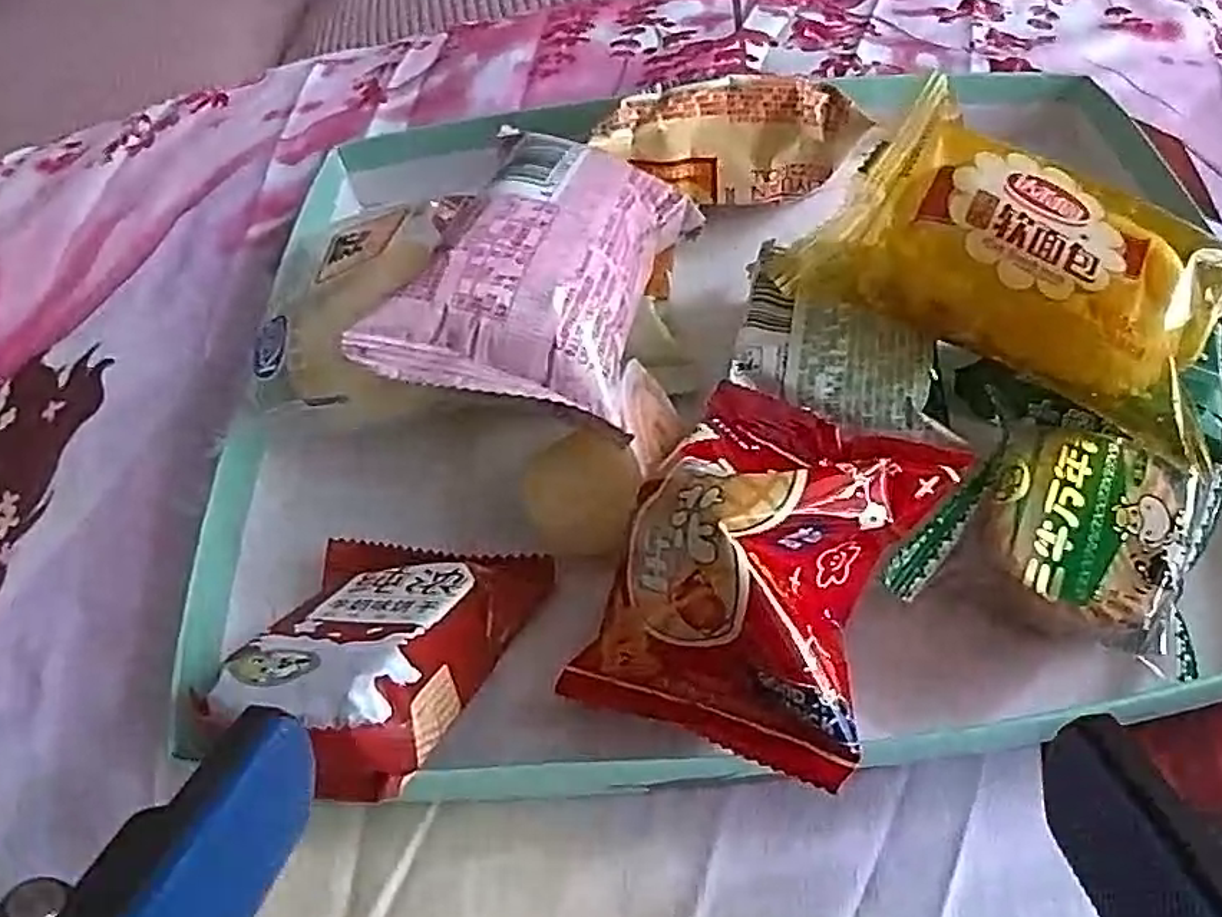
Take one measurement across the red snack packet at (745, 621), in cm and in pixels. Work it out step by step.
True size ≈ 7.2 cm
Edges: (703, 737), (820, 418)
Size in pixels = √((820 - 703)² + (737 - 418)²) = 340 px
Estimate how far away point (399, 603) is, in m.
0.186
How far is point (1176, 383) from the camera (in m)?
0.168
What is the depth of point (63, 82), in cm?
49.8
